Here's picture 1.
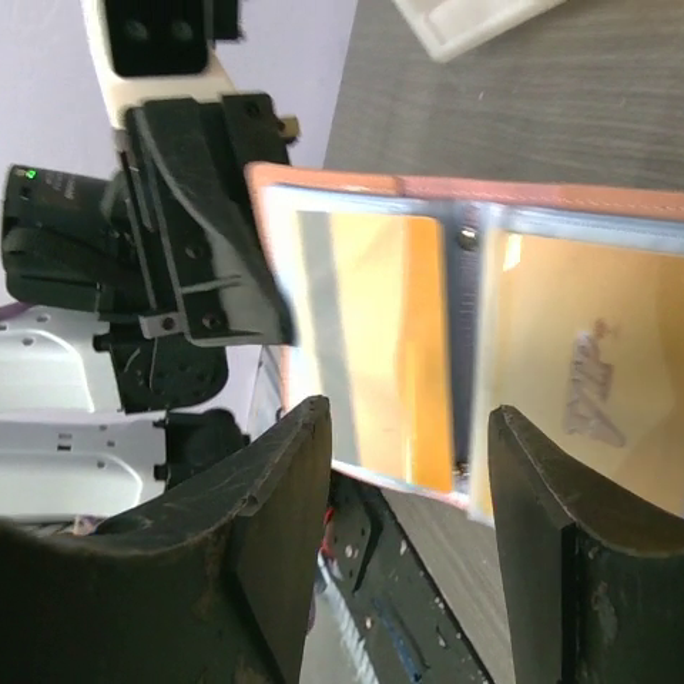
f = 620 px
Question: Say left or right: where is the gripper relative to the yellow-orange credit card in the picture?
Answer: Left.

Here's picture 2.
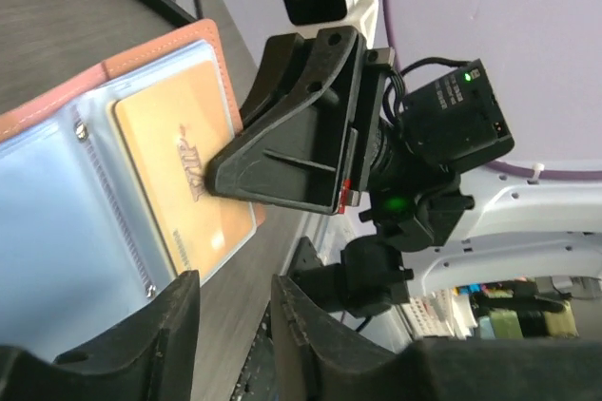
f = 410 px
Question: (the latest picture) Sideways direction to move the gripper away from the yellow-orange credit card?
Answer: Right.

